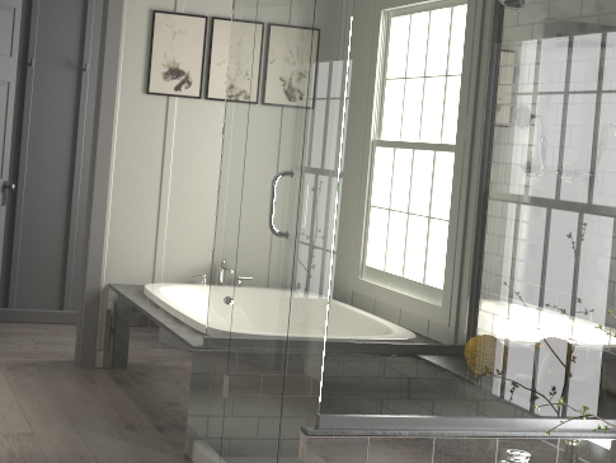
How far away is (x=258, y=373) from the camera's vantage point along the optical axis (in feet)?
13.0

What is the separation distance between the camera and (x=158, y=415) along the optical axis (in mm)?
4996

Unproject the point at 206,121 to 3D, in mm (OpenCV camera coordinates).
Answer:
(-565, -612, 6217)

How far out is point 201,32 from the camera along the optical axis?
6.14 metres

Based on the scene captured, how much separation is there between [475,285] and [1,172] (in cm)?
371

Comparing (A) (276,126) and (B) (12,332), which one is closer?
(A) (276,126)

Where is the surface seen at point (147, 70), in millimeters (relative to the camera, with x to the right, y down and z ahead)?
(-874, -880, 6066)

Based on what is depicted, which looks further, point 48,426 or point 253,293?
point 48,426

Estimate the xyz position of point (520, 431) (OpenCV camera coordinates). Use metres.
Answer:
(0.66, 0.63, 3.69)

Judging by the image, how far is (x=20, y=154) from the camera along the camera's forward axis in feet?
23.3

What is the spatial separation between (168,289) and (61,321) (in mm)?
1641

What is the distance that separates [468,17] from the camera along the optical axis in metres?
3.52

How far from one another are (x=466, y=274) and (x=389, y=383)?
16.5 inches

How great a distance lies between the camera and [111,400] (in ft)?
17.8

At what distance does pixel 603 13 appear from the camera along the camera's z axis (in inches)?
145

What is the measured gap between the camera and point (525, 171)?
3645 millimetres

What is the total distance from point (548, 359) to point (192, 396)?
1.51 meters

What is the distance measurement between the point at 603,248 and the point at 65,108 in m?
4.35

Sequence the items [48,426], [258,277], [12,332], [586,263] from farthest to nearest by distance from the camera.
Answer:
1. [12,332]
2. [48,426]
3. [258,277]
4. [586,263]

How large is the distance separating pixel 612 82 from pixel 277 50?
1.12 metres

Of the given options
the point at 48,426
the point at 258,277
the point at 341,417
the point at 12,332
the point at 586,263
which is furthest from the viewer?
the point at 12,332

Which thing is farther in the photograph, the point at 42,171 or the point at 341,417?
the point at 42,171

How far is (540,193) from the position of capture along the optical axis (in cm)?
367
